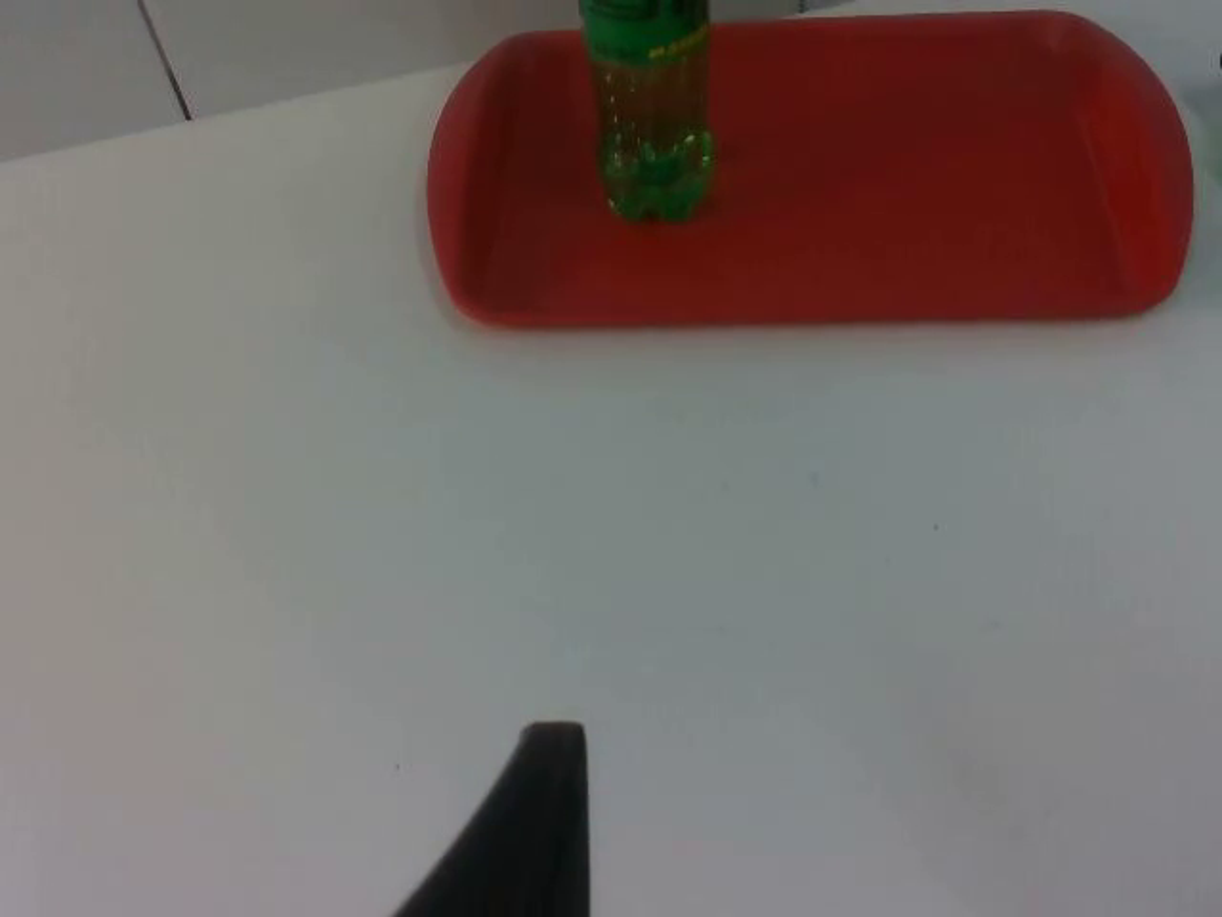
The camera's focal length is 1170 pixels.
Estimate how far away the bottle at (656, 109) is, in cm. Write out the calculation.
Actual span ≈ 5.4 cm
Edges: (598, 111), (706, 108)
Span in pixels = √((706 − 598)² + (111 − 108)²) = 108 px
Distance from the camera = focal length × actual span / span in pixels = 1170 × 5.4 / 108 = 58.5 cm
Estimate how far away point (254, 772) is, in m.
0.436
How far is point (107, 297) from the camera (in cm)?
61.8
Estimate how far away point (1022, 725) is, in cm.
42.4
